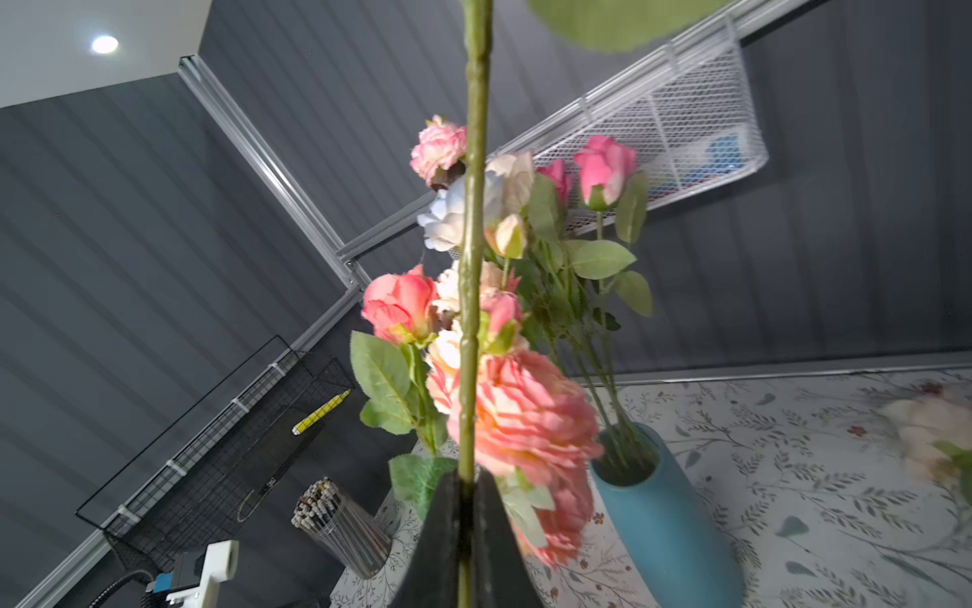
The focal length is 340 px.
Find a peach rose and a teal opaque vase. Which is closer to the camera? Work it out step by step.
Peach rose: pixel (400, 298), depth ≈ 26.9 cm
Teal opaque vase: pixel (680, 552), depth ≈ 31.1 cm
Comparison: 26.9 < 31.1
Answer: peach rose
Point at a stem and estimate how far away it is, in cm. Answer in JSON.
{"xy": [474, 34], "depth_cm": 6.1}
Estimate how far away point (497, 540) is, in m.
0.066
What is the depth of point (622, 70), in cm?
40.9
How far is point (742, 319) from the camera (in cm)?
51.2
